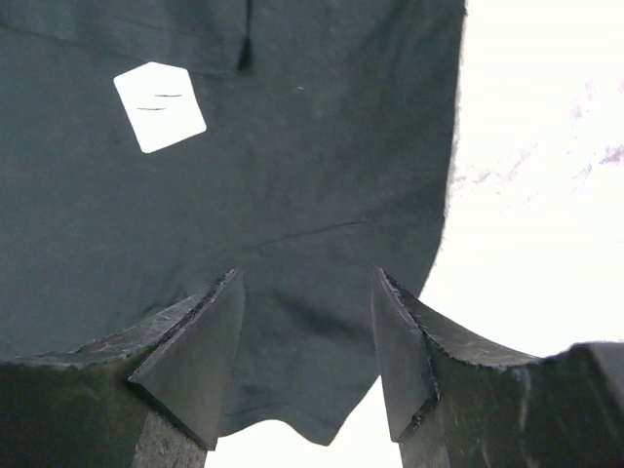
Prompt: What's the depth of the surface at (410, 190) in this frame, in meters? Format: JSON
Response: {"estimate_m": 0.225}

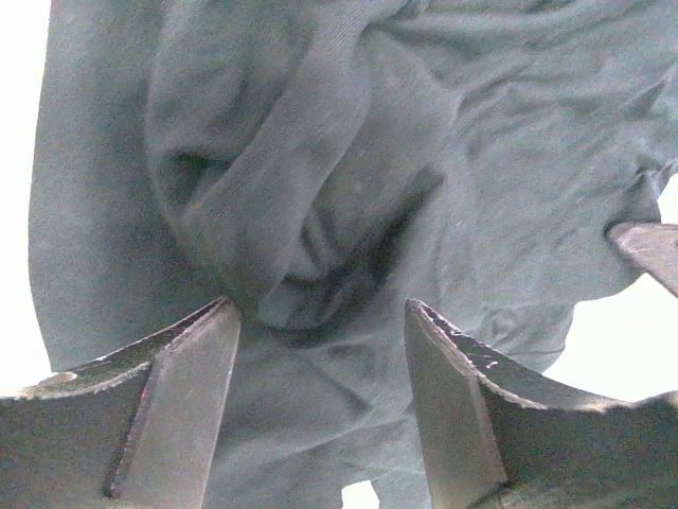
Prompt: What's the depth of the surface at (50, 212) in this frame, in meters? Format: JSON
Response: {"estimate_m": 0.127}

